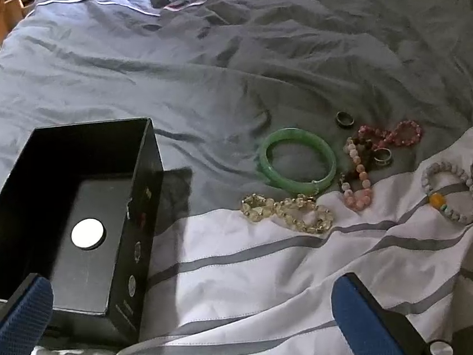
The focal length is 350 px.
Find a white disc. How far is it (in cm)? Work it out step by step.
Pixel: (89, 232)
Edge pixels: (76, 245), (100, 221)
Size in pixels = √((100 − 76)² + (245 − 221)²) = 34 px
Real size ≈ 3.0 cm
Depth = focal length × real size ÷ size in pixels = 350 × 3.0 ÷ 34 = 30.9 cm
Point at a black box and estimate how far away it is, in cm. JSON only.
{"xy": [101, 171], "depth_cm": 33.5}
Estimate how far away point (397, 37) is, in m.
0.42
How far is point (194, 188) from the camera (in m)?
0.31
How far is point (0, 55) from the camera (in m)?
0.46
